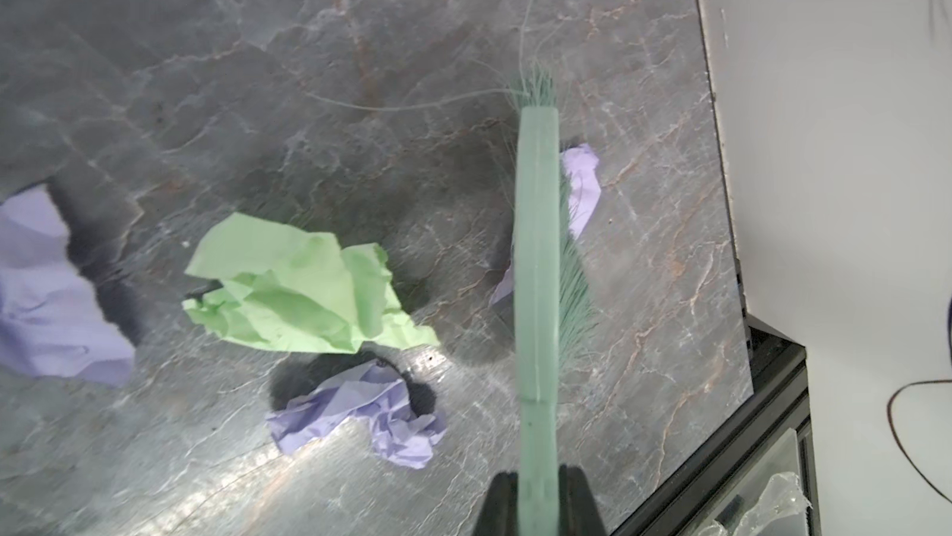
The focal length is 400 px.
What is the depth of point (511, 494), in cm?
8.1
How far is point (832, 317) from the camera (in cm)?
29.9
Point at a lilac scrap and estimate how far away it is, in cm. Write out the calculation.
Position in the image: (368, 391)
Edge pixels: (289, 402), (442, 419)
Size in the image = √((442 - 289)² + (419 - 402)²) = 154 px
Physical size ≈ 5.7 cm
Depth = focal length · physical size / size in the image = 400 · 5.7 / 154 = 14.8 cm
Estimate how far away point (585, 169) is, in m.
0.191
